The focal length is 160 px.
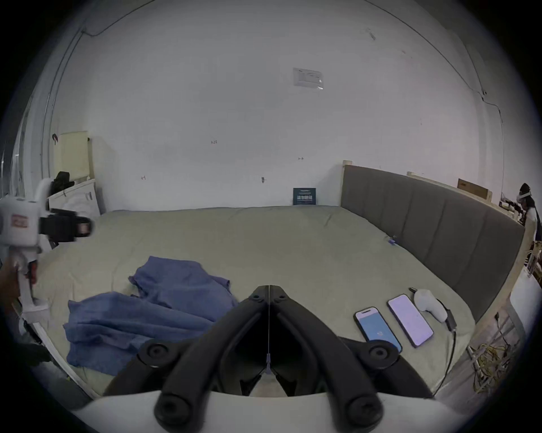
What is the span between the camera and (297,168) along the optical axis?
1112 mm

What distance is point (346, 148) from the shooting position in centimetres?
108.2

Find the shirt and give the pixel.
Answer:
(153, 309)

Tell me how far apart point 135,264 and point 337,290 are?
27.20 inches

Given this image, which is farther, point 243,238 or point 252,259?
point 243,238

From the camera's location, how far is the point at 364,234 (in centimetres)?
63.9

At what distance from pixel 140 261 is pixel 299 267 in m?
0.58

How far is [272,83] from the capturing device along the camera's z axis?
87.4cm

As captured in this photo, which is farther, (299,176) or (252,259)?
(299,176)

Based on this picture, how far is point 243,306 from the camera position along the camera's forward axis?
8.0cm

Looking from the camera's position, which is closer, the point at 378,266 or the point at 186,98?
the point at 378,266

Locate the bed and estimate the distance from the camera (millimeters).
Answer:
(293, 239), 664 millimeters

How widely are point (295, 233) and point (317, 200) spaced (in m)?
0.59

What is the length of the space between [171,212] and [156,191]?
0.25m

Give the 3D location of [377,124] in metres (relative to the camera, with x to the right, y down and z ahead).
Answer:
(0.904, -0.784, 1.016)

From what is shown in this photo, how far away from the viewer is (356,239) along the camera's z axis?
61.3 centimetres

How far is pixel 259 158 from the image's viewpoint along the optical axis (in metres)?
1.06

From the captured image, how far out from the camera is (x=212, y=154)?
1.01 meters

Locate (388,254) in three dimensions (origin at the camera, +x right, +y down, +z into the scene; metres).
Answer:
(0.433, 0.139, 0.478)
